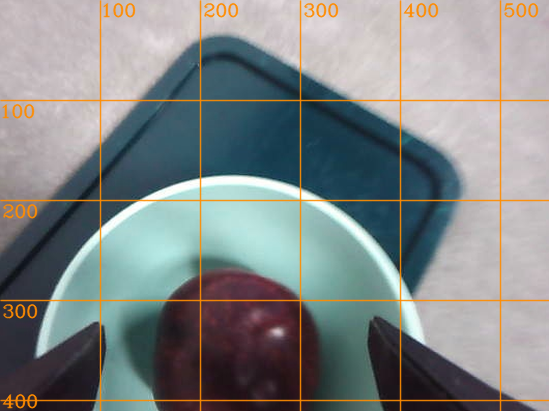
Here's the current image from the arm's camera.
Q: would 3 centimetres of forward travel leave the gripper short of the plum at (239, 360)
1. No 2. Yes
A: 1. No
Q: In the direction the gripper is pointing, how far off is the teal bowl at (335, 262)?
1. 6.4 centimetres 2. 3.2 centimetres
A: 1. 6.4 centimetres
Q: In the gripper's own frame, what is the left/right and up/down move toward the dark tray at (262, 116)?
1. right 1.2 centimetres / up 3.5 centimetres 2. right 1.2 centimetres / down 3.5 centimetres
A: 1. right 1.2 centimetres / up 3.5 centimetres
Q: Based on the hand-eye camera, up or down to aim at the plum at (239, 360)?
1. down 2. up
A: 1. down
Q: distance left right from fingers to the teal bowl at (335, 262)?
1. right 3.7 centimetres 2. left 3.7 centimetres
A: 1. right 3.7 centimetres
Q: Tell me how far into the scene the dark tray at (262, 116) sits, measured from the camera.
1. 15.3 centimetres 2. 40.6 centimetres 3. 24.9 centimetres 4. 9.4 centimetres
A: 3. 24.9 centimetres
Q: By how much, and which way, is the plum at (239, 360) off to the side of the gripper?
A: Left 0.1 centimetres.
